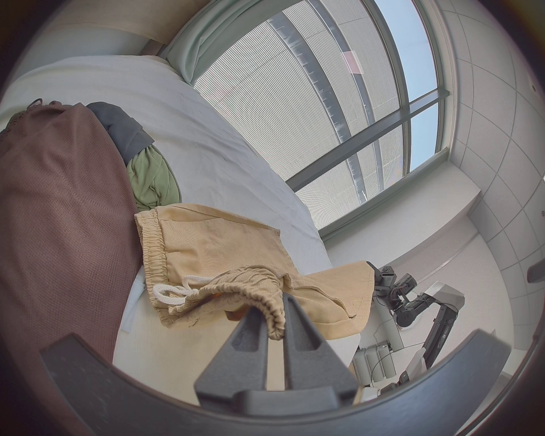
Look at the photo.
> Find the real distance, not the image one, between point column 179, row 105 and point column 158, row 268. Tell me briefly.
24.1 inches or so.
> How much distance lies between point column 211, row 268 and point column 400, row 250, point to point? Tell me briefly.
I'd say 87.5 inches.
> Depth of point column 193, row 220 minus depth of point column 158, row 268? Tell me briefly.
Approximately 4.4 inches.
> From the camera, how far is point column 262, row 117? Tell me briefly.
About 40.3 inches.
